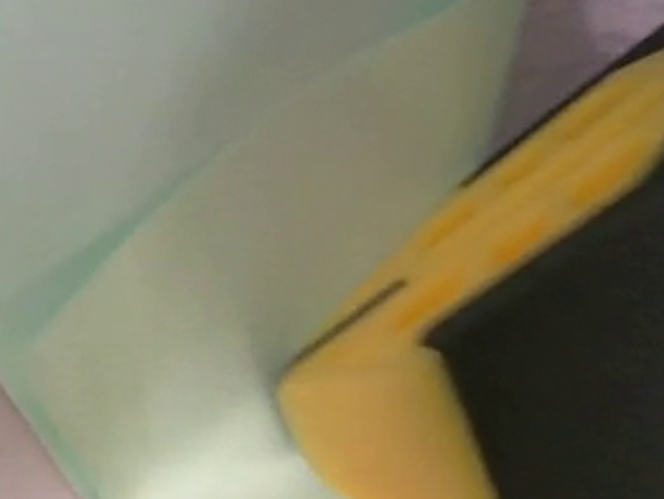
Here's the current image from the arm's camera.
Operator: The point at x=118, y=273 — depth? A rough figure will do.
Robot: 119 mm
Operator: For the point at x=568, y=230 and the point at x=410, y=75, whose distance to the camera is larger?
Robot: the point at x=410, y=75
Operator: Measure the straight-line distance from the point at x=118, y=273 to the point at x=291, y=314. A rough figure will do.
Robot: 25 mm
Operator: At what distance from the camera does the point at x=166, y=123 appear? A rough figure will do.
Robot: 120 mm
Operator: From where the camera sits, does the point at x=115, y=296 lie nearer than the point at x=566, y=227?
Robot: nope
